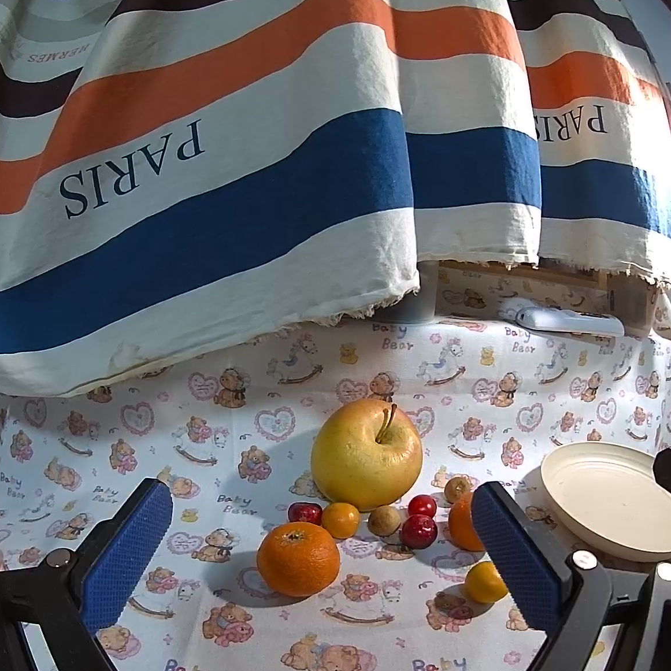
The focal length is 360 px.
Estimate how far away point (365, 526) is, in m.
0.258
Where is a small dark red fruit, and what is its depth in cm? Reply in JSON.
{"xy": [418, 532], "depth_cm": 22.8}
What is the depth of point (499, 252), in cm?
22.7
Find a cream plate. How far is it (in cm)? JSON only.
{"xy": [601, 487], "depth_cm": 25.8}
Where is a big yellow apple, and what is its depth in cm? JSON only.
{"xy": [367, 456], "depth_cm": 24.7}
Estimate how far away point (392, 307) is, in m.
0.304
